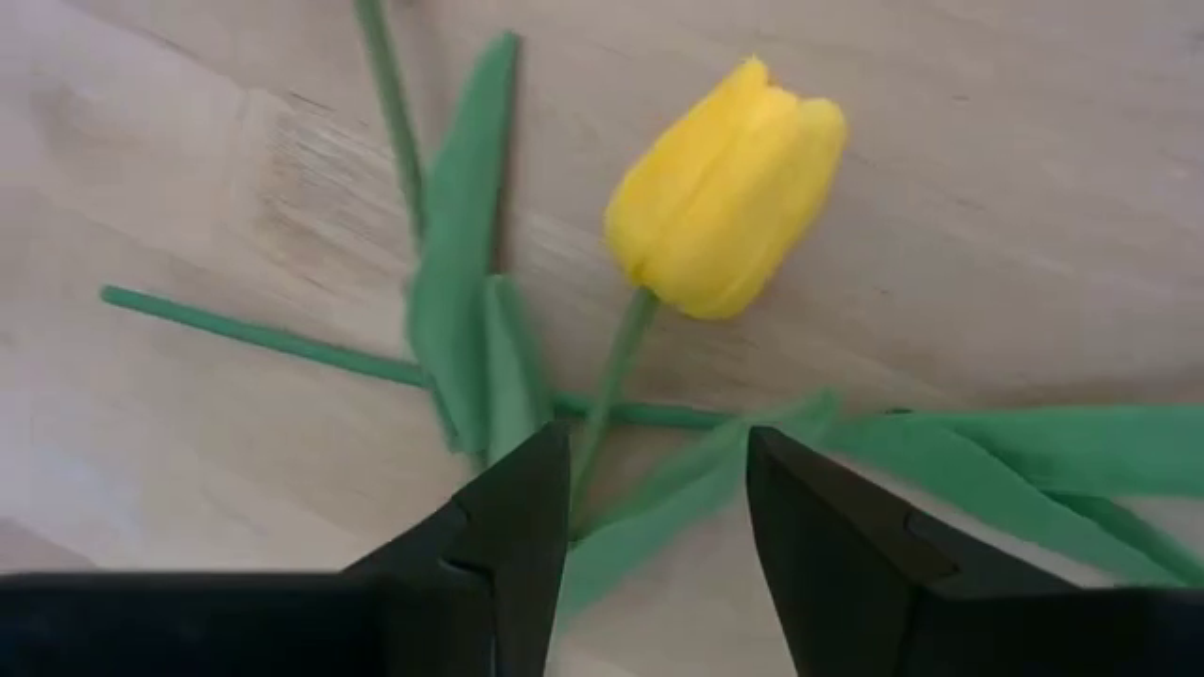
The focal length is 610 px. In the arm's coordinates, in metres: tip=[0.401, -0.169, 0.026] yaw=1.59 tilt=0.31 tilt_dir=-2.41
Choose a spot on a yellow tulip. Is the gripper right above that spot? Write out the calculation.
Yellow tulip: pixel (717, 200)
Spot straight below the gripper: (677, 410)
Error right in the image ≈ 0.009 m
Error up in the image ≈ 0.042 m
Image right, in the arm's axes = (cos(yaw), sin(yaw)) = (cos(1.59), sin(1.59)) = (-0.019, 1.000)
Image up, in the arm's axes = (-sin(yaw), cos(yaw)) = (-1.000, -0.019)
Move = error right · image right + error up · image up = 0.009 · (-0.019, 1.000) + 0.042 · (-1.000, -0.019) = (-0.042, 0.008) m
Target = tip + move = (0.401, -0.169) + (-0.042, 0.008) = (0.359, -0.161) m
Length of the move = √((-0.042)² + 0.008²) = 0.043 m
Lined up (within 0.02 m)? 0.043 ≥ 0.02, so no
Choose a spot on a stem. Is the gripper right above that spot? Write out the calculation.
Stem: pixel (642, 307)
Spot straight below the gripper: (677, 410)
Error right in the image ≈ -0.008 m
Error up in the image ≈ 0.022 m
Image right, in the arm's axes = (cos(yaw), sin(yaw)) = (cos(1.59), sin(1.59)) = (-0.019, 1.000)
Image up, in the arm's axes = (-sin(yaw), cos(yaw)) = (-1.000, -0.019)
Move = error right · image right + error up · image up = -0.008 · (-0.019, 1.000) + 0.022 · (-1.000, -0.019) = (-0.022, -0.008) m
Target = tip + move = (0.401, -0.169) + (-0.022, -0.008) = (0.379, -0.177) m
Length of the move = √((-0.022)² + (-0.008)²) = 0.023 m
Lined up (within 0.02 m)? 0.023 ≥ 0.02, so no
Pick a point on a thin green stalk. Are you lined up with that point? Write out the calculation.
Thin green stalk: pixel (382, 57)
Spot straight below the gripper: (677, 410)
Error right in the image ≈ -0.067 m
Error up in the image ≈ 0.078 m
Image right, in the arm's axes = (cos(yaw), sin(yaw)) = (cos(1.59), sin(1.59)) = (-0.019, 1.000)
Image up, in the arm's axes = (-sin(yaw), cos(yaw)) = (-1.000, -0.019)
Move = error right · image right + error up · image up = -0.067 · (-0.019, 1.000) + 0.078 · (-1.000, -0.019) = (-0.077, -0.068) m
Target = tip + move = (0.401, -0.169) + (-0.077, -0.068) = (0.324, -0.237) m
Length of the move = √((-0.077)² + (-0.068)²) = 0.103 m
Lined up (within 0.02 m)? 0.103 ≥ 0.02, so no
